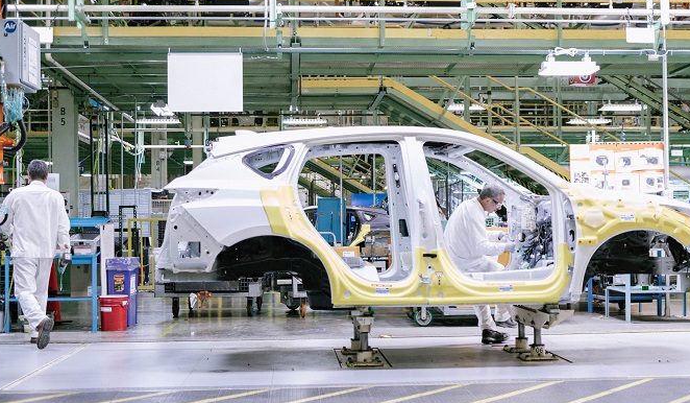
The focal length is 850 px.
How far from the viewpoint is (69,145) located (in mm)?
15329

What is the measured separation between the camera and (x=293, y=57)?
13.8m

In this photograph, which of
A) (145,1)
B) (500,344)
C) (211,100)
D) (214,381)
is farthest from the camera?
(145,1)

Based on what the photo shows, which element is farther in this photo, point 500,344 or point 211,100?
point 211,100

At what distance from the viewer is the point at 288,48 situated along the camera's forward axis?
1233 centimetres

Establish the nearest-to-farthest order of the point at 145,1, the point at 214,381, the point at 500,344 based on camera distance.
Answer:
the point at 214,381
the point at 500,344
the point at 145,1

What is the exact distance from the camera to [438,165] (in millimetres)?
20716

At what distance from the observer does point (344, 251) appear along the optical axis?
401 inches

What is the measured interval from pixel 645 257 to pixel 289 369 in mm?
3242

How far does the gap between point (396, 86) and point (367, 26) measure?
4.50m

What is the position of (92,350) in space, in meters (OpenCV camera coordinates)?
(-2.43, 1.42, 8.29)

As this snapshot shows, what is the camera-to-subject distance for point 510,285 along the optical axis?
692 cm

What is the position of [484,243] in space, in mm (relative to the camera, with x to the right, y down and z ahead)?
(1248, 378, 7590)

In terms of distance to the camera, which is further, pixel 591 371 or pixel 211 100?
pixel 211 100

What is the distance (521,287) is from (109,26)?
8.54 metres

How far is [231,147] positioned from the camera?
23.1 feet

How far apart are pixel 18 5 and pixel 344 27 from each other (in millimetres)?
4555

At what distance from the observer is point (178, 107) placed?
1229 cm

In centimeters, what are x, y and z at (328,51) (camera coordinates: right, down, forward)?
(-23, -216, 1219)

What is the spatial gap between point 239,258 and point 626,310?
17.6 feet

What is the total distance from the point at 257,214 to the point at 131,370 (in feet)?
5.66

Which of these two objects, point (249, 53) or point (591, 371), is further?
point (249, 53)

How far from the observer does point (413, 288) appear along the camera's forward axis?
22.2ft
